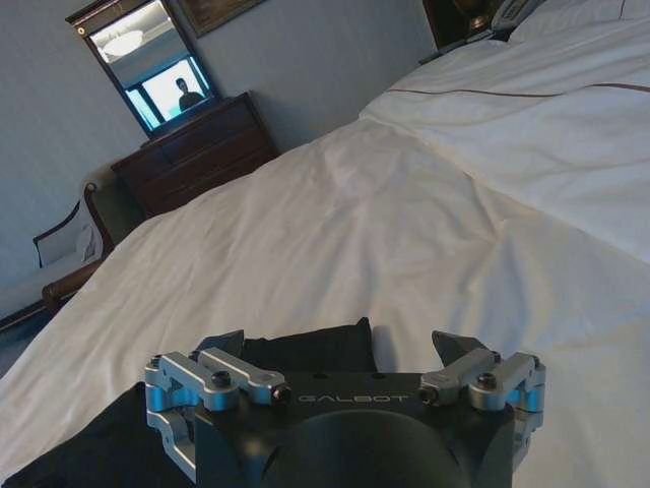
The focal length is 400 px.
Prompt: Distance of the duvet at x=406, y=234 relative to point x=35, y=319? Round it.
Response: ~4.1 m

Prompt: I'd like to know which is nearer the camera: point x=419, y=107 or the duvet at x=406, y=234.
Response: Should be the duvet at x=406, y=234.

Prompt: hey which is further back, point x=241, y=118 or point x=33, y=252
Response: I think point x=33, y=252.

